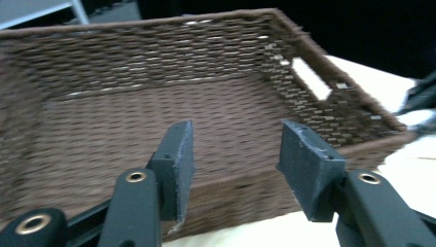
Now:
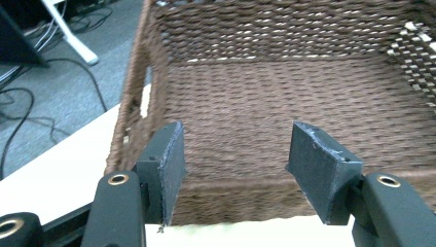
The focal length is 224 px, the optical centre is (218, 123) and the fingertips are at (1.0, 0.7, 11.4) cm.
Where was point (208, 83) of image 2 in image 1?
[88, 116]
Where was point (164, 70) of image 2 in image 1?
[27, 107]
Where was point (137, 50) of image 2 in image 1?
out of view
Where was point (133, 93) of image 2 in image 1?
out of view
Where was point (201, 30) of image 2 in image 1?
[70, 63]
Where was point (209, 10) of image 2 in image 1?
[70, 43]
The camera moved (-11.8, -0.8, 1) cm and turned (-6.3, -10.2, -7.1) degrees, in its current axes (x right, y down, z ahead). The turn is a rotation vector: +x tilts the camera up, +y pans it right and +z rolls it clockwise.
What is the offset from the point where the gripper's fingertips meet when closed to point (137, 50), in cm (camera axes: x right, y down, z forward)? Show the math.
In image 1: out of view, so can't triangulate
Depth by eye ≈ 23.1 cm
Right of the camera = (x − centre x) × depth / focal length = (137 − 218) × 23.1 / 224 = -8.4 cm
Down from the camera = (y − centre y) × depth / focal length = (50 − 123) × 23.1 / 224 = -7.5 cm
Offset = (right, down, depth) − fingertips = (-8.4, -7.5, 23.1) − (1.0, 0.7, 11.4) = (-9.4, -8.2, 11.7) cm
Between the fingers? no
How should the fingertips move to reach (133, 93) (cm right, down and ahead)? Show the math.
In image 1: out of view, so can't triangulate
Depth by eye ≈ 20.9 cm
Right of the camera = (x − centre x) × depth / focal length = (133 − 218) × 20.9 / 224 = -7.9 cm
Down from the camera = (y − centre y) × depth / focal length = (93 − 123) × 20.9 / 224 = -2.8 cm
Offset = (right, down, depth) − fingertips = (-7.9, -2.8, 20.9) − (1.0, 0.7, 11.4) = (-8.9, -3.5, 9.5) cm
Between the fingers? no
